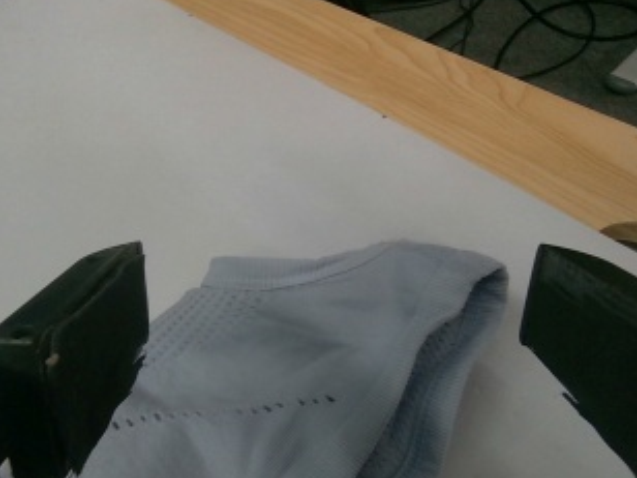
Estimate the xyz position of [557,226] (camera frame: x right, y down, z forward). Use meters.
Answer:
(0.116, -0.006, 0.226)

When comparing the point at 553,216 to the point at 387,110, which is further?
the point at 387,110

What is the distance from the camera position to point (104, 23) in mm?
363

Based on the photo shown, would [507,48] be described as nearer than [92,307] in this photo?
No

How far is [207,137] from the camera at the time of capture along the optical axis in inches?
11.00

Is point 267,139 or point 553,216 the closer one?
point 553,216

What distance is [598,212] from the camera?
25.1 cm

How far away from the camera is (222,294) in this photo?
0.196 meters

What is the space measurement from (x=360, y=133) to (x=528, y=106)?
0.115 metres

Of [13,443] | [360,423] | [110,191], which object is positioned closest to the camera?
[13,443]

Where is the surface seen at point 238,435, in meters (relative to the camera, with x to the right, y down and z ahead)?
(-0.030, 0.074, 0.166)

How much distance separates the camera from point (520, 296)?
20.8 cm

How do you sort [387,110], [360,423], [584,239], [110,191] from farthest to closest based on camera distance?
1. [387,110]
2. [110,191]
3. [584,239]
4. [360,423]

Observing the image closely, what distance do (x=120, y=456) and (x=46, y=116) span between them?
25.0cm

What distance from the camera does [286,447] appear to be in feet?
0.537

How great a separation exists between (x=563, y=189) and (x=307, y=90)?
0.541ft

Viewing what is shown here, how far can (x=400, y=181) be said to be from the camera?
0.249 meters

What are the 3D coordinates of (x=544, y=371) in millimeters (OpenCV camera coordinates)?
(93, 55, 190)

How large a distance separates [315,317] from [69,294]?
128 mm

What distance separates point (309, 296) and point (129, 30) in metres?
0.295

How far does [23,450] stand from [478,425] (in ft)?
0.542

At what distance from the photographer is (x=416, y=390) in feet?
0.568

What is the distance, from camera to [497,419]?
18.2 centimetres
